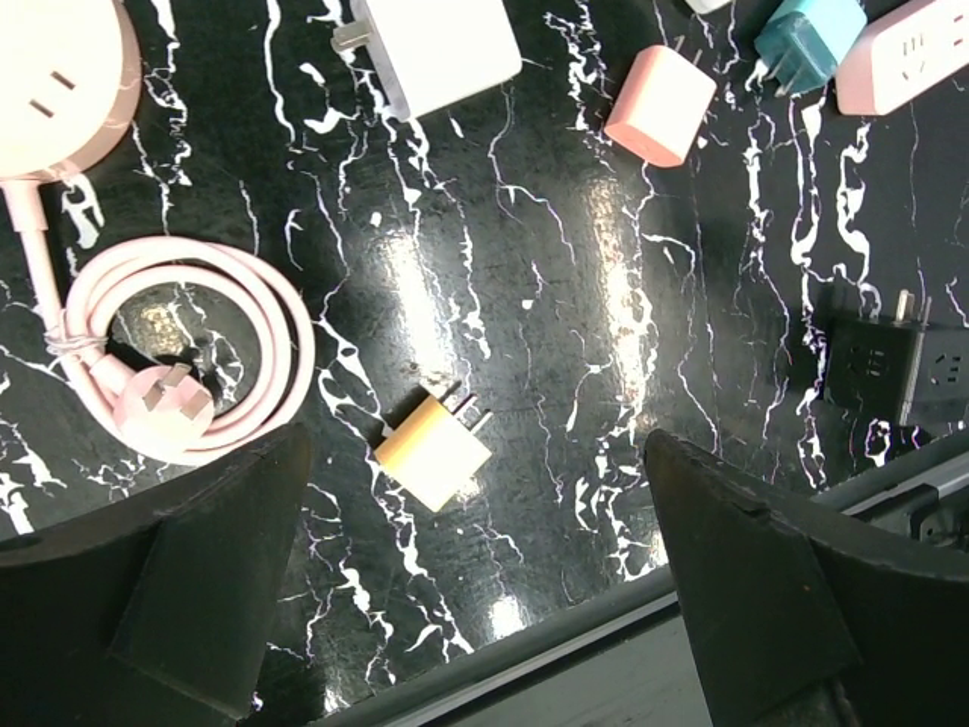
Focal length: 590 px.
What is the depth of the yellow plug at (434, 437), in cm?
29.8
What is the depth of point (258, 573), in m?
0.116
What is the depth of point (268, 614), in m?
0.122
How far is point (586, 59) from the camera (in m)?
0.299
